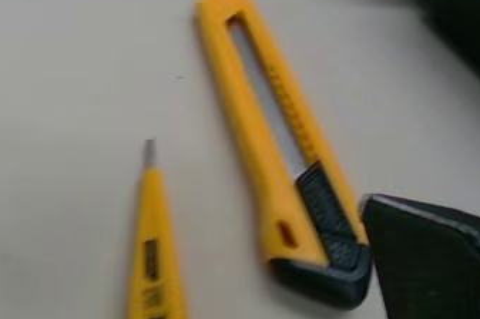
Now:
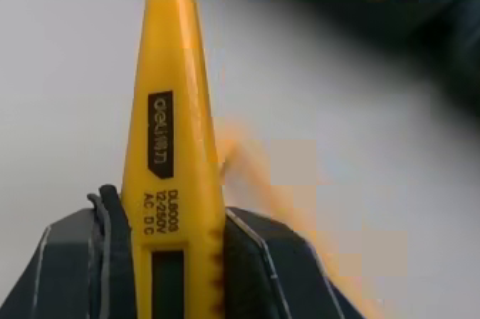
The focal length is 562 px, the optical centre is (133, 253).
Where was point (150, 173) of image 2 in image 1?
moved
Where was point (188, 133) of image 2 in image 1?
moved
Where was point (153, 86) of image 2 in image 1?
moved
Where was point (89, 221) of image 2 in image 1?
on the gripper
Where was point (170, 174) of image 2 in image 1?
moved
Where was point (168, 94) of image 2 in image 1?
moved
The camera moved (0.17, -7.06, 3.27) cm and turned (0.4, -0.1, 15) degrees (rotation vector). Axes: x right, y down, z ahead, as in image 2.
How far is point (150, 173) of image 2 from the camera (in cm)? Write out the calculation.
Match in image 1: it moved, so can't triangulate
Depth by eye ≈ 9.0 cm
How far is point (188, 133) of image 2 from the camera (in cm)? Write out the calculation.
Match in image 1: it moved, so can't triangulate
Depth by eye ≈ 8.9 cm
